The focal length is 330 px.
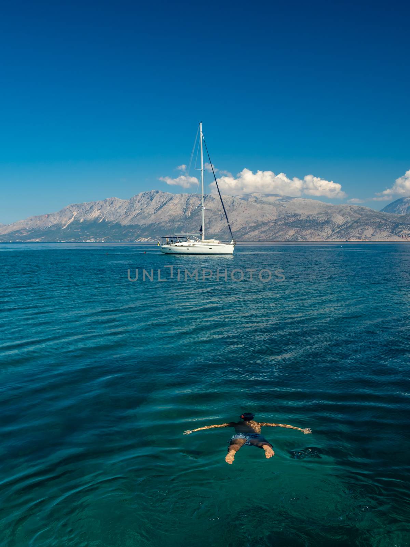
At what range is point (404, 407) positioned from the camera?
12.1 meters

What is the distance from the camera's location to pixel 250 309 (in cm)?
2977

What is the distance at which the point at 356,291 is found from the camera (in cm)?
3959

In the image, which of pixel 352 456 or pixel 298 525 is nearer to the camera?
pixel 298 525

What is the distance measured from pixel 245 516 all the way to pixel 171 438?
3764 millimetres

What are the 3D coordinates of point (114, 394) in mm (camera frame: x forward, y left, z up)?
(13352, 3690, -4937)

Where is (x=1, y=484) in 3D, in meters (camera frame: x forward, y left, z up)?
(8.12, 5.08, -5.26)

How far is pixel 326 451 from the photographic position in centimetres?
938

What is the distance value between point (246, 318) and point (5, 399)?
58.2 feet

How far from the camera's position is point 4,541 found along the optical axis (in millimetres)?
6566

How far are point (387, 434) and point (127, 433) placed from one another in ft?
27.2

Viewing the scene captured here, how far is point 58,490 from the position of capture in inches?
311

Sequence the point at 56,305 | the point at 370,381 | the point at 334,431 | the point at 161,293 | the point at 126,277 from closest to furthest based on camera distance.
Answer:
the point at 334,431
the point at 370,381
the point at 56,305
the point at 161,293
the point at 126,277

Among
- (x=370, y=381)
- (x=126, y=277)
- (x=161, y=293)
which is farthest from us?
(x=126, y=277)

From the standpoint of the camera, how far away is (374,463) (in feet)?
29.2

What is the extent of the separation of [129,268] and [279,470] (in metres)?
72.5

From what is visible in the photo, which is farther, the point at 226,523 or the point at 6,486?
the point at 6,486

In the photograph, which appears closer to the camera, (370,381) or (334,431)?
(334,431)

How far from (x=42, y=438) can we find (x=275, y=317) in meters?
19.8

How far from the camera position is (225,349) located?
19.0 meters

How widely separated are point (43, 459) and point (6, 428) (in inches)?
102

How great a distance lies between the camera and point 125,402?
1262 centimetres

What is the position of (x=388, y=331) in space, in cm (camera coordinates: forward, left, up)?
(2233, -1259, -399)
